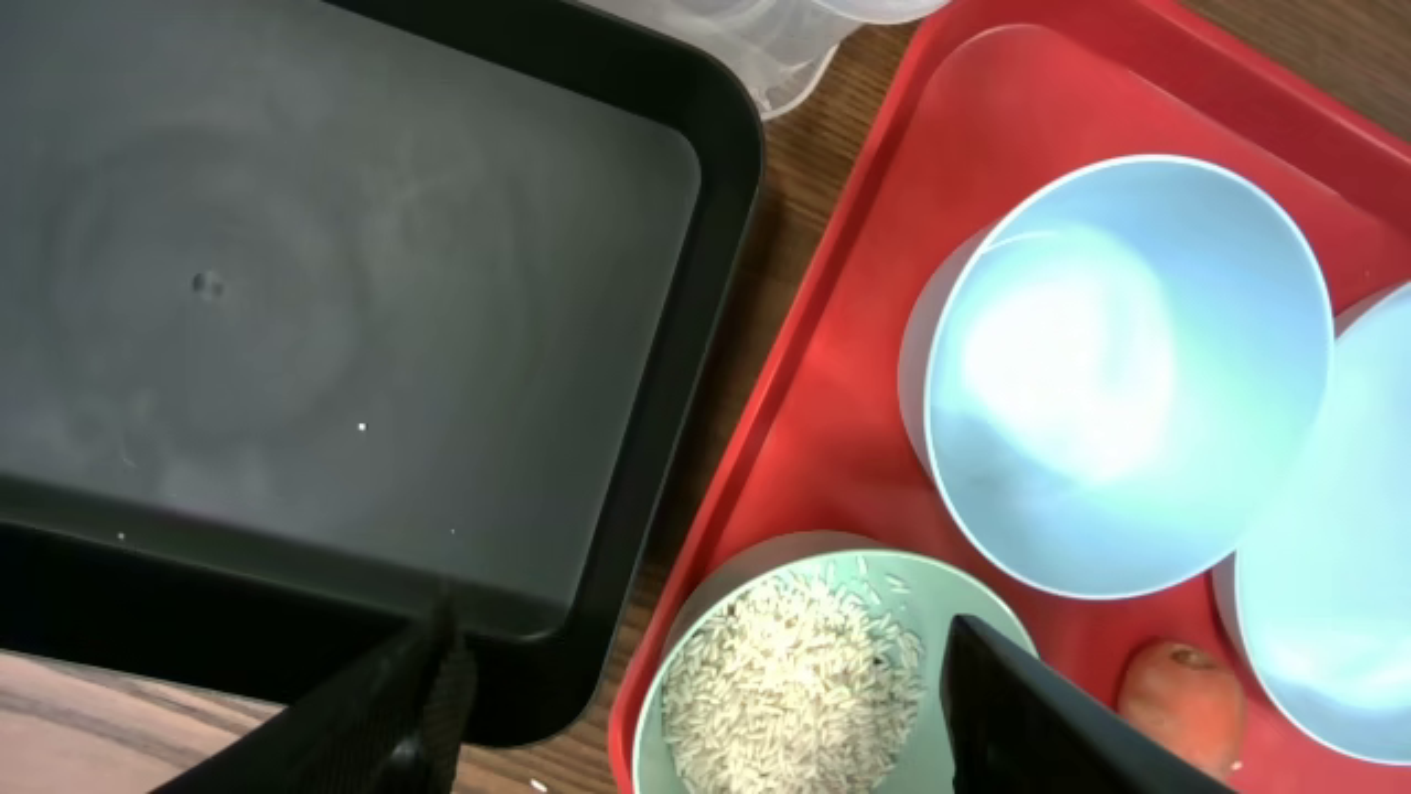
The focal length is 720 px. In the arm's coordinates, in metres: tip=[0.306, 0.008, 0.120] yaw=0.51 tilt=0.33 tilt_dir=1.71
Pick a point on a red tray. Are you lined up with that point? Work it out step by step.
Red tray: at (1046, 87)
Going straight down, the gripper lands at: (658, 473)
Offset right in the image: about 0.122 m
Offset up in the image: about 0.112 m
Image right, in the arm's axes = (cos(yaw), sin(yaw)) = (cos(0.51), sin(0.51)) = (0.873, 0.488)
Image up, in the arm's axes = (-sin(yaw), cos(yaw)) = (-0.488, 0.873)
Move = offset right * image right + offset up * image up = 0.122 * (0.873, 0.488) + 0.112 * (-0.488, 0.873) = (0.052, 0.157) m
Target = tip + move = (0.306, 0.008) + (0.052, 0.157) = (0.358, 0.165) m
Length of the move = sqrt(0.052^2 + 0.157^2) = 0.165 m
Lined up (within 0.02 m)? 0.165 >= 0.02, so no
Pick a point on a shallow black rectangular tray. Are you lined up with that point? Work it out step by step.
Shallow black rectangular tray: at (159, 587)
Going straight down, the gripper lands at: (658, 473)
Offset right in the image: about -0.143 m
Offset up in the image: about -0.039 m
Image right, in the arm's axes = (cos(yaw), sin(yaw)) = (cos(0.51), sin(0.51)) = (0.873, 0.488)
Image up, in the arm's axes = (-sin(yaw), cos(yaw)) = (-0.488, 0.873)
Move = offset right * image right + offset up * image up = -0.143 * (0.873, 0.488) + (-0.039) * (-0.488, 0.873) = (-0.106, -0.104) m
Target = tip + move = (0.306, 0.008) + (-0.106, -0.104) = (0.200, -0.096) m
Length of the move = sqrt((-0.106)^2 + (-0.104)^2) = 0.148 m
Lined up (within 0.02 m)? 0.148 >= 0.02, so no
